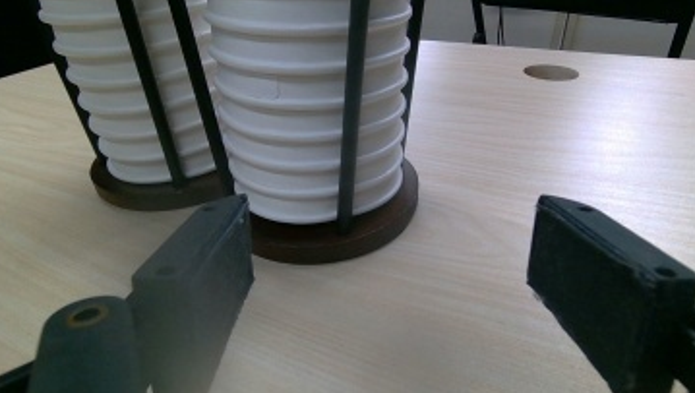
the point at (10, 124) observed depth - 14 in
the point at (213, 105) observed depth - 8 in
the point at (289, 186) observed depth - 7 in
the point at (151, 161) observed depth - 9 in
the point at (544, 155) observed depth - 10 in
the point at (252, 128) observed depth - 7 in
